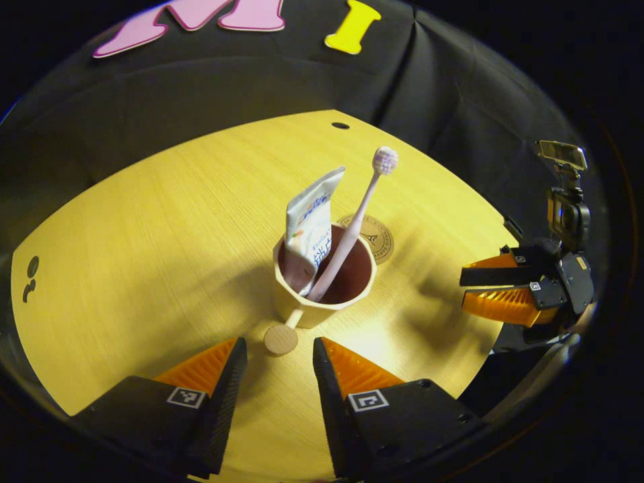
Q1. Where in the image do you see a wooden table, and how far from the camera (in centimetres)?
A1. <157, 235>, 22.7 cm

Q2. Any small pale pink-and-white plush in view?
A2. No.

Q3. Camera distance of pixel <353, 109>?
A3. From the lens, pixel <353, 109> is about 63.9 cm away.

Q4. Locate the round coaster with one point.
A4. <376, 238>

